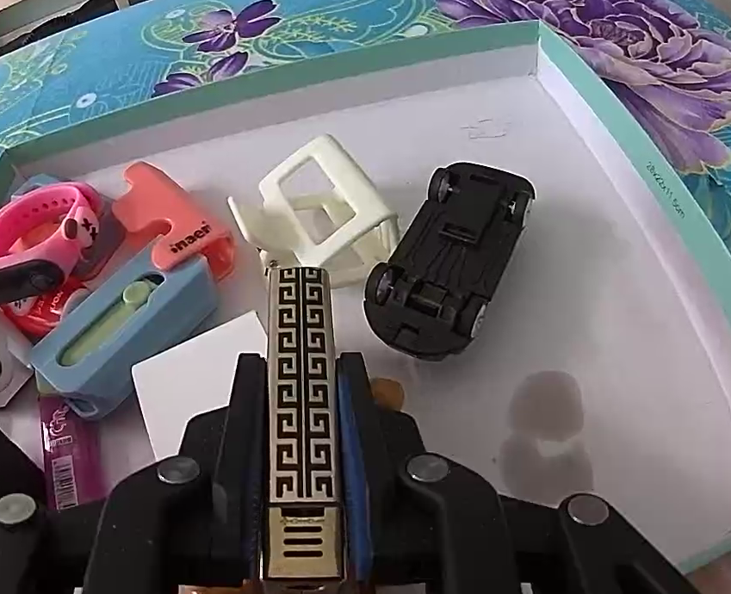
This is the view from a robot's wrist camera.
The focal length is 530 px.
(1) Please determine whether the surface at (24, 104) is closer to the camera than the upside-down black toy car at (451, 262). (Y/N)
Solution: N
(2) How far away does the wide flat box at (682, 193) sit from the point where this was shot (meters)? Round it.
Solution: 0.16m
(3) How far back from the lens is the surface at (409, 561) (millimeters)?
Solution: 72mm
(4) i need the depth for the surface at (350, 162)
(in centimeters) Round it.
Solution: 18cm
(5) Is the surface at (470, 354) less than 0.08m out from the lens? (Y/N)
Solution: N
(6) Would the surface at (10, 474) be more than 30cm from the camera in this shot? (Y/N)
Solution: N
